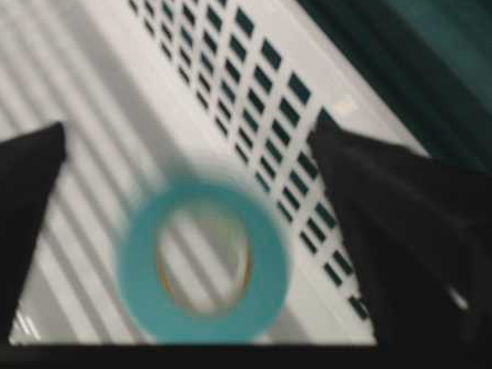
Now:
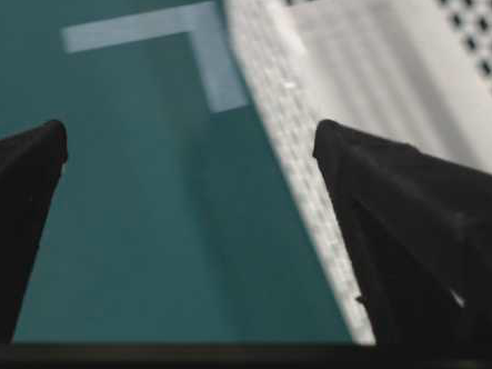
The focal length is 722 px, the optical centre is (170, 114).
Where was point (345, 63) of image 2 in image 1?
[23, 53]
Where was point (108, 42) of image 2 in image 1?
out of view
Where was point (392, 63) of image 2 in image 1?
[70, 41]
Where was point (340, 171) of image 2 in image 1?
on the gripper
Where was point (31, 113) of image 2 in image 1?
out of view
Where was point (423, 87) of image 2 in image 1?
[104, 59]
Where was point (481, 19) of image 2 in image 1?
out of view
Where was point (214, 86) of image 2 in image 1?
out of view
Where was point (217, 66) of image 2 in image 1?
out of view
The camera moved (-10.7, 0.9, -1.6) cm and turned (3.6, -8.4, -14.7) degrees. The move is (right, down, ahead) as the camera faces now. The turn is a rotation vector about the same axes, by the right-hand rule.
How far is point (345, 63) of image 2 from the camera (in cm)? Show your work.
Match in image 1: (23, 53)
Lens distortion: small
With the camera's turn undone = (23, 53) rotated by (-3.6, 8.4, 14.7) degrees = (144, 78)
Disparity in x = 144 − 345 = -201 px
Pixels from centre = 144 − 170 = -26 px
Depth = (focal length × move right − pixels from centre × move ahead) ÷ disparity = (722 × (-10.7) − (-26) × (-1.6)) ÷ (-201) = (-7725.4 − 41.6) ÷ (-201) = -7767 ÷ (-201) = 38.6 cm
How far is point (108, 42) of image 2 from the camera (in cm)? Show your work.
Match in image 1: out of view, so can't triangulate
Depth ≈ 40.2 cm
